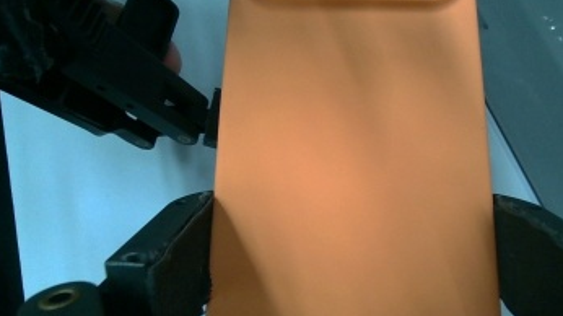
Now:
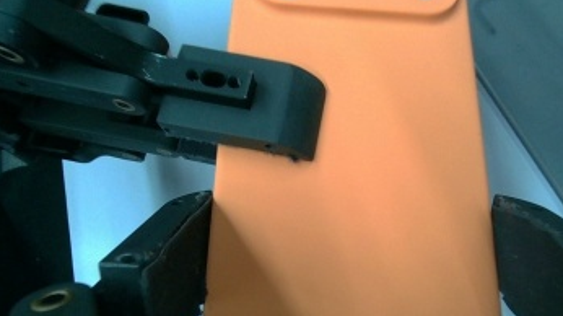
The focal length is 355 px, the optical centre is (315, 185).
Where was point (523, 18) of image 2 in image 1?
[512, 16]
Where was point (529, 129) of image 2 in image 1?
[512, 127]
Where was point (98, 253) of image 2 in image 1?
[49, 229]
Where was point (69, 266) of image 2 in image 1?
[12, 243]
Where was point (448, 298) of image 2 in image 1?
[458, 295]
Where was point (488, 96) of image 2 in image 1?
hidden
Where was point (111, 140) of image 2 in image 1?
moved
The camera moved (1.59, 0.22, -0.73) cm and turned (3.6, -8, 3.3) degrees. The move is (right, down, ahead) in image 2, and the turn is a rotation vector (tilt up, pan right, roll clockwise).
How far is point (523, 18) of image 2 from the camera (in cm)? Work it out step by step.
Same point in image 1: (512, 16)
Lens distortion: small
Without the rotation = (512, 16) rotated by (-3.6, 8, -3.3) degrees = (565, 16)
Parallax in x = 565 − 523 = 42 px
Pixels from centre = 565 − 315 = 250 px
Depth = (focal length × move right − pixels from centre × move ahead) ÷ parallax = (355 × 1.59 − 250 × (-0.73)) ÷ 42 = (564.45 − (-182.5)) ÷ 42 = 746.95 ÷ 42 = 17.8 cm
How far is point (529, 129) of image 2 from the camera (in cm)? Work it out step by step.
Same point in image 1: (512, 127)
Lens distortion: small
Without the rotation = (512, 127) rotated by (-3.6, 8, -3.3) degrees = (577, 132)
Parallax in x = 577 − 529 = 48 px
Pixels from centre = 577 − 315 = 262 px
Depth = (focal length × move right − pixels from centre × move ahead) ÷ parallax = (355 × 1.59 − 262 × (-0.73)) ÷ 48 = (564.45 − (-191.26)) ÷ 48 = 755.71 ÷ 48 = 15.7 cm
